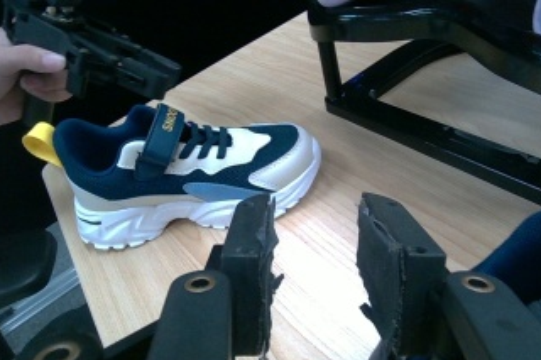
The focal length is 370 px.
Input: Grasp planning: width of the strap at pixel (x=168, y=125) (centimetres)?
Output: Probably around 1.9 centimetres.
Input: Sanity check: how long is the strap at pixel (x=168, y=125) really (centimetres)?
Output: That's around 5.7 centimetres.
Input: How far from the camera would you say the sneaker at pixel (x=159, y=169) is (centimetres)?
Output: Its depth is about 26.9 centimetres.
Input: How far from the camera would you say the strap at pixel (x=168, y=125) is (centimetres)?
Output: Close to 26.8 centimetres.
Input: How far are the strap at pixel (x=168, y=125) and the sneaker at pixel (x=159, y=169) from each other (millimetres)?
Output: I'd say 33 millimetres.
